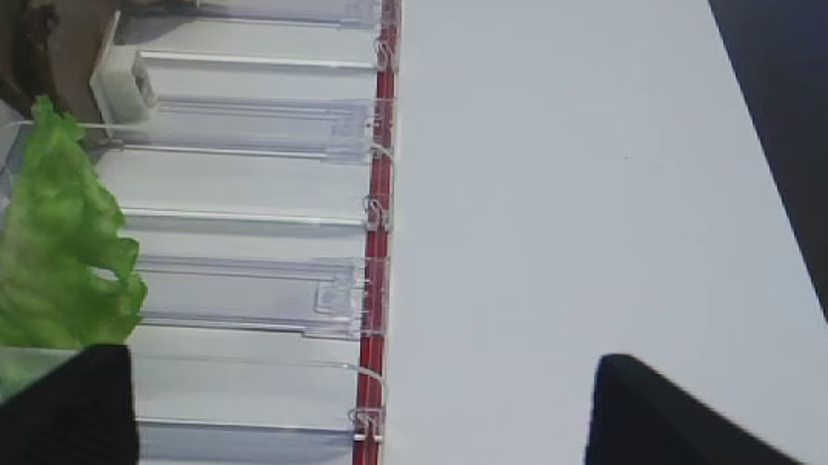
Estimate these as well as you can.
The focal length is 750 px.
**Question:** how far do the fingers have to go forward to get to the lettuce at (x=54, y=257)
(A) 0.246 m
(B) 0.148 m
**Answer:** B

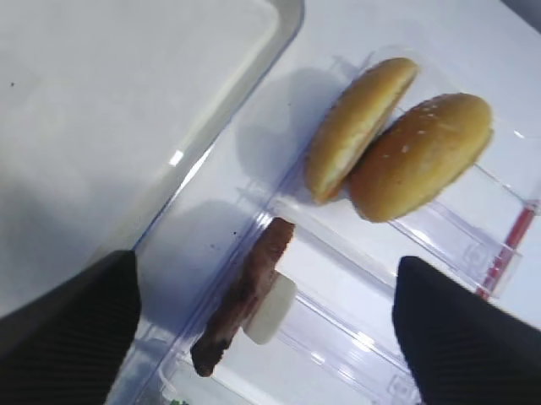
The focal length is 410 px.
**Question:** how far do the fingers have to go forward to get to the spare patty at (x=246, y=295)
(A) 0.230 m
(B) 0.471 m
(C) 0.055 m
(D) 0.112 m
**Answer:** C

